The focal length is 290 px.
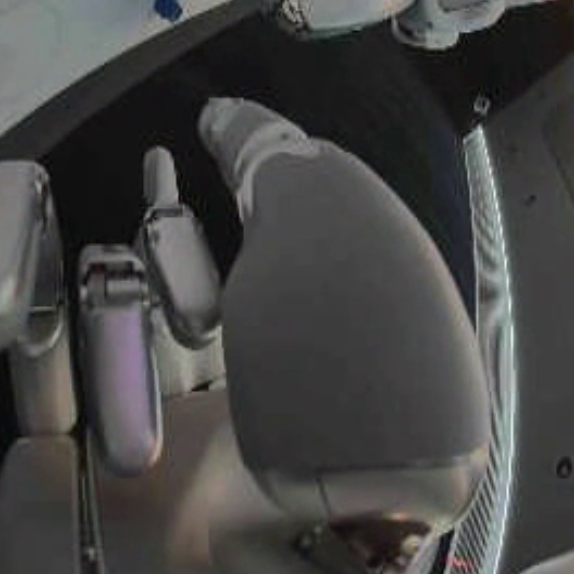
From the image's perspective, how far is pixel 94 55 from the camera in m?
0.166

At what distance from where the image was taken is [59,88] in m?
0.155

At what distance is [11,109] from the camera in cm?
12.2

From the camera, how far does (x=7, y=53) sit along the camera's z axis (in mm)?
90

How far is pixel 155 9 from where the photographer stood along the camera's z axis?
0.188m

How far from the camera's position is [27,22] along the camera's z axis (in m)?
0.089

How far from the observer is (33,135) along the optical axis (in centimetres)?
17.2

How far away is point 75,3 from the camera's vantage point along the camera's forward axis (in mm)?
111
